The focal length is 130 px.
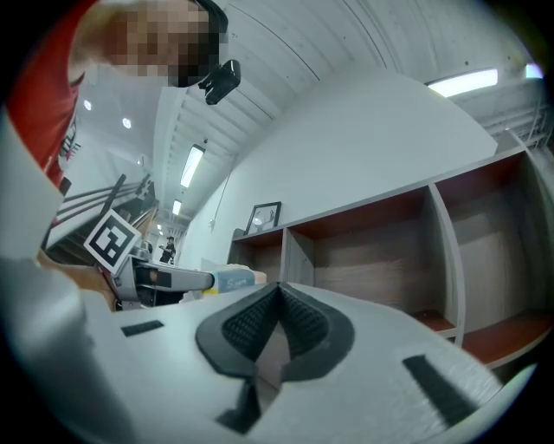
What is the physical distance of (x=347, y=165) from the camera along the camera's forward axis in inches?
16.92

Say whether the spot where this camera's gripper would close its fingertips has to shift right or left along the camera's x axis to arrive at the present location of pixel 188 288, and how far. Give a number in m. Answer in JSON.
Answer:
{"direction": "left", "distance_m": 0.108}

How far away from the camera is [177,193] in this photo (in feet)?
10.53

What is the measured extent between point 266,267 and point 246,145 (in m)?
1.94

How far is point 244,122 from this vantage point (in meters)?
1.54

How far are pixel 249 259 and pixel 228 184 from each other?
1321 millimetres

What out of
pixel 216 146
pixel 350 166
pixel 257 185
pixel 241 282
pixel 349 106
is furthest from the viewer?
pixel 216 146

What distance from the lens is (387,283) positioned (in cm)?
22.3

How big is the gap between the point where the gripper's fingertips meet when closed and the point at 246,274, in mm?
126

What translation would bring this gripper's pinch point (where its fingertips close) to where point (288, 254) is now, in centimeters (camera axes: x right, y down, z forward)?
(3.2, 3.3, 20.1)

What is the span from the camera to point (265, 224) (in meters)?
0.58

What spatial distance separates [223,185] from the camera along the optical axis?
182.3 centimetres

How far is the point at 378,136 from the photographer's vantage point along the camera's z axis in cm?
36.2

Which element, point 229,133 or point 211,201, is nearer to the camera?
point 229,133

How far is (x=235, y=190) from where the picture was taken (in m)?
1.26

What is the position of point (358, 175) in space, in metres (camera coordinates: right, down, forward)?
(0.268, -0.143, 0.382)

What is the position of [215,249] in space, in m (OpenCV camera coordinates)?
(-0.568, 0.275, 1.096)

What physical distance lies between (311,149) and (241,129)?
1.55m

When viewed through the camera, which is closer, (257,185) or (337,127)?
(337,127)

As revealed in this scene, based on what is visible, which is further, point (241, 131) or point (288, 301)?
point (241, 131)

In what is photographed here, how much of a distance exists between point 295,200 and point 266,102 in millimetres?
1292

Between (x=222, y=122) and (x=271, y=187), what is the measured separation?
5.308 feet

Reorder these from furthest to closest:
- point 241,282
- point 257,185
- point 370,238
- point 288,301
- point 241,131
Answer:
1. point 241,131
2. point 257,185
3. point 370,238
4. point 241,282
5. point 288,301

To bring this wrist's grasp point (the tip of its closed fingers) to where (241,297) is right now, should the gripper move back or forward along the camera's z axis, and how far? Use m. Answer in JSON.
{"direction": "back", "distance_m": 0.026}

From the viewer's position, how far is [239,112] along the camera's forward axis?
1.40 m

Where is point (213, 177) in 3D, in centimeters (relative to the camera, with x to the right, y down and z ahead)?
(-140.3, -89.9, 259.6)

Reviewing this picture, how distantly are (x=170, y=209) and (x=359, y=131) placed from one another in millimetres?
5720
